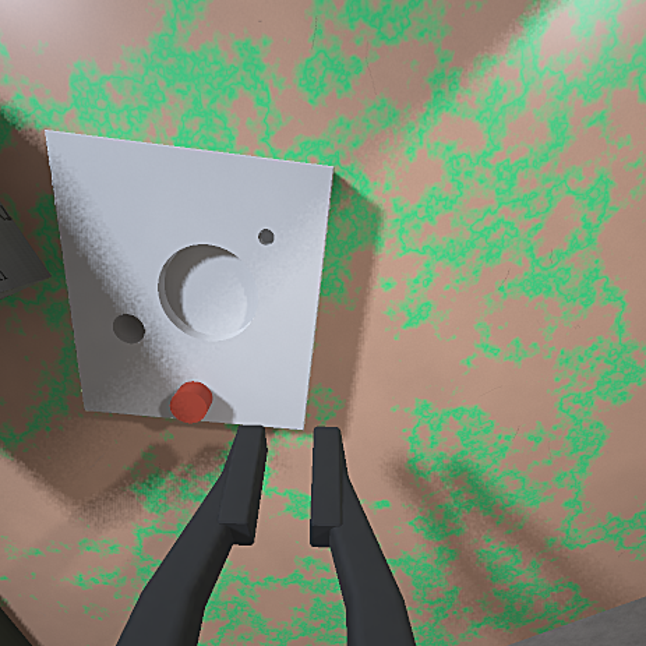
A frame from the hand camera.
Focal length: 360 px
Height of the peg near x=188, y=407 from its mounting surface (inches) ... 0.4
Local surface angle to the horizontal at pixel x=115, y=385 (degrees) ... 0
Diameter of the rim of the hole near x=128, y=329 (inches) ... 0.5
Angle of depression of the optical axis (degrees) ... 71
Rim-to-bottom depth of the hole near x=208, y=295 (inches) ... 0.3
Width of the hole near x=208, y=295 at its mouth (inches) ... 1.6
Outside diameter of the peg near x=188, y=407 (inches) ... 0.6
